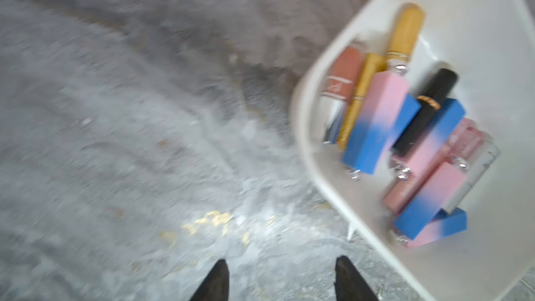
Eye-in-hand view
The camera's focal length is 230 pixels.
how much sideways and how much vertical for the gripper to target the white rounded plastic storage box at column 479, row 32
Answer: Slide 152 mm to the right and 78 mm up.
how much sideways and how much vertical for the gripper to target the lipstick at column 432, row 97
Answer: Slide 129 mm to the right and 30 mm up.
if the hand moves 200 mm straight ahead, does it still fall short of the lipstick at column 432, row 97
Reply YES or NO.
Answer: NO
